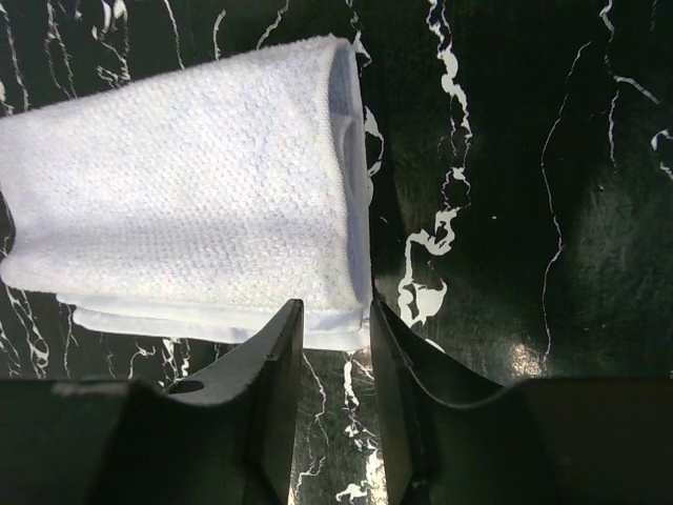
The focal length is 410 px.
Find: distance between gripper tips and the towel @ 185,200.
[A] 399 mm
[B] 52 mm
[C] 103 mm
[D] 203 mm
C
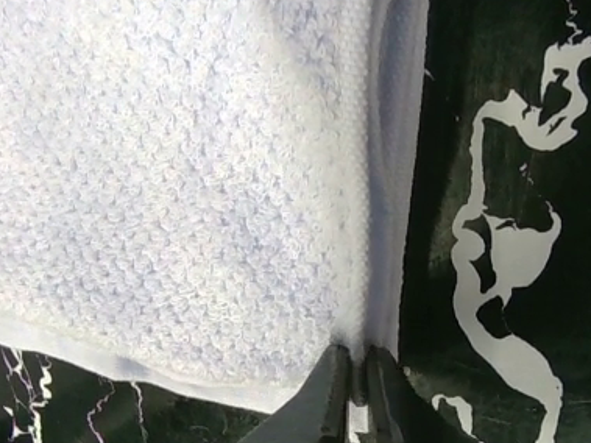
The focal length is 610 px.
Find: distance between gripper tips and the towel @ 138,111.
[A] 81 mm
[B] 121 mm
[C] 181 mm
A
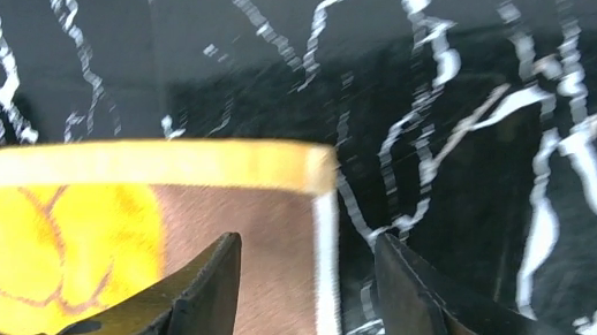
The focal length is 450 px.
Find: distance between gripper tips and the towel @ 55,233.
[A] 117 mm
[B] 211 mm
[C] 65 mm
A
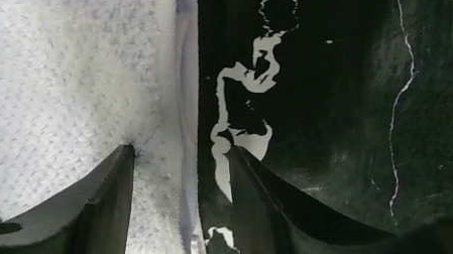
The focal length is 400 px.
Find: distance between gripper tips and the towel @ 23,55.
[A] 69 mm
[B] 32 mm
A
